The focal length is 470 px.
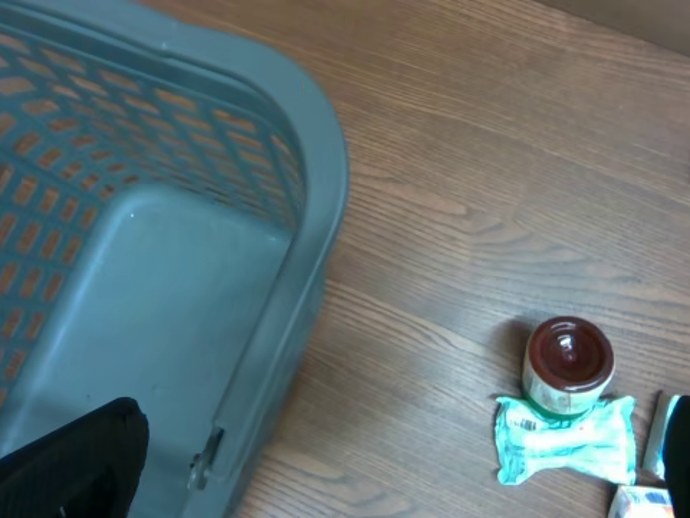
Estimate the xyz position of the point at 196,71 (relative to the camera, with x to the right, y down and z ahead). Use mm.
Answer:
(-66, -84, 217)

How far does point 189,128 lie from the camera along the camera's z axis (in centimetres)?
29.4

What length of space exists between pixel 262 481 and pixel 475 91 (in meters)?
0.45

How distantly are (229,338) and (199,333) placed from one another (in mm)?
30

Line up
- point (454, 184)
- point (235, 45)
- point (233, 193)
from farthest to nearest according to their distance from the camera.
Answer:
point (454, 184) > point (233, 193) > point (235, 45)

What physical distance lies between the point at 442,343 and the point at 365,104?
0.26 metres

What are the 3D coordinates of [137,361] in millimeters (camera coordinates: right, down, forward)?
(-192, 96, 454)

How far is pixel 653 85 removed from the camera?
0.47m

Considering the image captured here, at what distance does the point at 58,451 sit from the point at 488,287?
420 millimetres

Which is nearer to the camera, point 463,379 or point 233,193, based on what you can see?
point 233,193

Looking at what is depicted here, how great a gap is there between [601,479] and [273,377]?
1.246 ft

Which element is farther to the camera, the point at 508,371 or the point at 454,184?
the point at 454,184

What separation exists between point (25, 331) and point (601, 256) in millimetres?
541

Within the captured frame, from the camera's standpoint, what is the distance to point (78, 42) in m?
0.24

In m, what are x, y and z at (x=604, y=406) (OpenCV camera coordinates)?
(0.232, 0.132, 0.394)

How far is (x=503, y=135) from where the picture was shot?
0.48 meters

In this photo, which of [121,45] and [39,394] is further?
[39,394]

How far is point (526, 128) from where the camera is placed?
0.48m

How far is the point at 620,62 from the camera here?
47.9 cm

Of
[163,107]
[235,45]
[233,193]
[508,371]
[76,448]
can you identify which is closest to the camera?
[76,448]

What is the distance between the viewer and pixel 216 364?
1.458 feet

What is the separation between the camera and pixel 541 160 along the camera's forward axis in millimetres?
470

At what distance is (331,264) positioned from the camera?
476 mm
